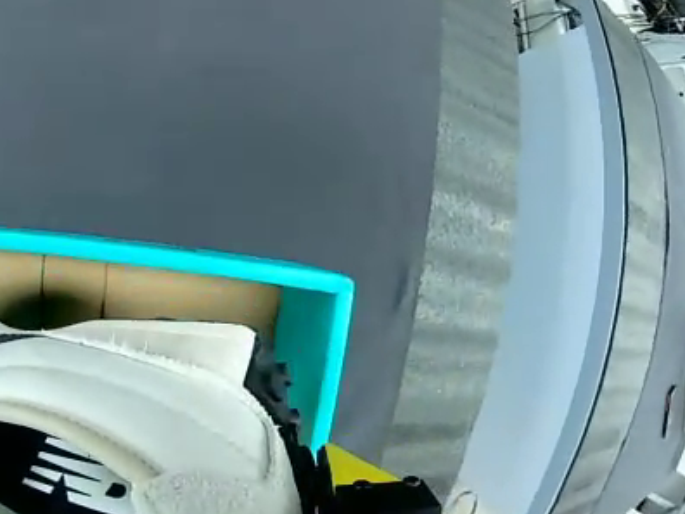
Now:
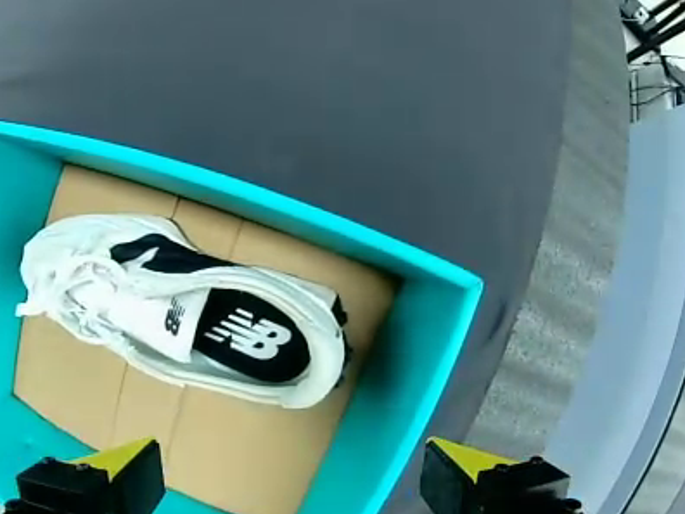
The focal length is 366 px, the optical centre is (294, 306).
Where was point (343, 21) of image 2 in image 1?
[183, 11]
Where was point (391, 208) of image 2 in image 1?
[260, 201]
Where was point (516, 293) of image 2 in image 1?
[414, 258]
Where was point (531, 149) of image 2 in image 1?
[408, 102]
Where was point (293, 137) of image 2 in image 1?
[144, 150]
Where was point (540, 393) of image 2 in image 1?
[464, 349]
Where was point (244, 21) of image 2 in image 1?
[81, 36]
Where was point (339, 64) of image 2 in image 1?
[183, 59]
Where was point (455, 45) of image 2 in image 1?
[310, 9]
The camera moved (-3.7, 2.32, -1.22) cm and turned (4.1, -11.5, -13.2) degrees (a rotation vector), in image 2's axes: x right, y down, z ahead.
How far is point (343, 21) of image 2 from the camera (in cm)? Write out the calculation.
In image 1: (183, 11)
Lens distortion: too large to triangulate
Estimated depth ≈ 28.7 cm
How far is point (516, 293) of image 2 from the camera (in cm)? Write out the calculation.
In image 1: (414, 258)
Lens distortion: too large to triangulate
Estimated depth ≈ 31.2 cm
